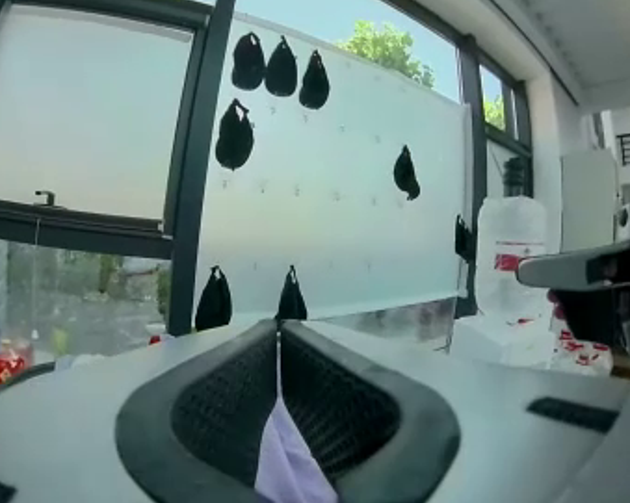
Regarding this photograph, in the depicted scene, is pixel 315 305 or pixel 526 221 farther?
pixel 315 305

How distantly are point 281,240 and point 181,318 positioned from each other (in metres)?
0.473

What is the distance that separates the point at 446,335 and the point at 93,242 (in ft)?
6.546

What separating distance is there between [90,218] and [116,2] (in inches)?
30.15

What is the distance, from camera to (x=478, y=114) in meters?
1.617

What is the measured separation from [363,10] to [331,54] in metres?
0.441

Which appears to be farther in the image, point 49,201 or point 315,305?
point 315,305

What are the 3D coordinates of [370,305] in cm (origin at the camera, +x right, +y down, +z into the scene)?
(27.2, 26.5, 140.7)

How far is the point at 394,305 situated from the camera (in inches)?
59.01

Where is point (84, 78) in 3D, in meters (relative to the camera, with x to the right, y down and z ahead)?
(-0.757, -0.542, 0.619)

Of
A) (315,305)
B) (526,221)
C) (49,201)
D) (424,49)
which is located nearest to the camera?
(49,201)

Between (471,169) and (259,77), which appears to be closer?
(259,77)

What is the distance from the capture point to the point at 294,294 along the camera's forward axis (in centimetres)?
114.1

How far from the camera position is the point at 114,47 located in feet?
2.103

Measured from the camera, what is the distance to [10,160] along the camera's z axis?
1.804 ft

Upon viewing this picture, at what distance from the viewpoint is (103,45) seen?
620mm

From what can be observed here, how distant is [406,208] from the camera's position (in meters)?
1.443

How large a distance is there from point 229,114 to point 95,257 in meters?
0.694

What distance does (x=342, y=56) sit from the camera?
113.1 centimetres

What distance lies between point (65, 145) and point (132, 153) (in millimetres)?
229

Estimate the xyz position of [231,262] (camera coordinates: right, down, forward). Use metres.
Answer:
(-0.306, 0.047, 1.020)

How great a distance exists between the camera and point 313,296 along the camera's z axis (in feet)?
4.021

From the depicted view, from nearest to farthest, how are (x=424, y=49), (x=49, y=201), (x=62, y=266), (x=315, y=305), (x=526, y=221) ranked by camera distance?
(x=49, y=201) → (x=62, y=266) → (x=526, y=221) → (x=315, y=305) → (x=424, y=49)
